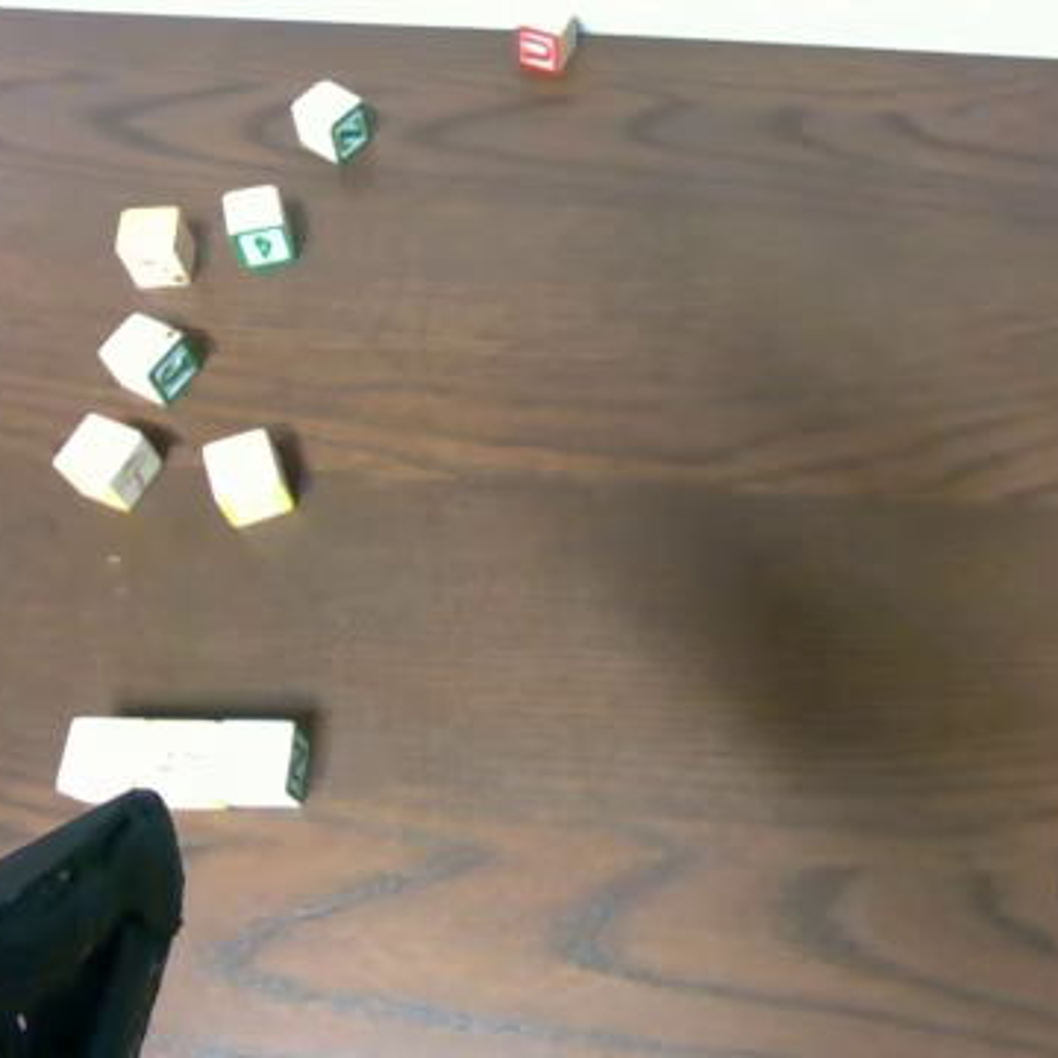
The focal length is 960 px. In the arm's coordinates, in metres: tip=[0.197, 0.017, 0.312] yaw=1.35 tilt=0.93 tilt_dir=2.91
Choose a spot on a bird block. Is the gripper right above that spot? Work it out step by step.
Bird block: at (107, 459)
Going straight down, the gripper lands at: (595, 1002)
Error right in the picture: about -0.232 m
Error up in the picture: about 0.226 m
Picture right, in the arm's axes = (cos(yaw), sin(yaw)) = (cos(1.35), sin(1.35)) = (0.219, 0.976)
Picture up, in the arm's axes = (-sin(yaw), cos(yaw)) = (-0.976, 0.219)
Move = error right * picture right + error up * picture up = -0.232 * (0.219, 0.976) + 0.226 * (-0.976, 0.219) = (-0.271, -0.177) m
Goal = tip + move = (0.197, 0.017) + (-0.271, -0.177) = (-0.074, -0.160) m
Distance to move = sqrt((-0.271)^2 + (-0.177)^2) = 0.324 m
Lined up (within 0.02 m)? 0.324 >= 0.02, so no
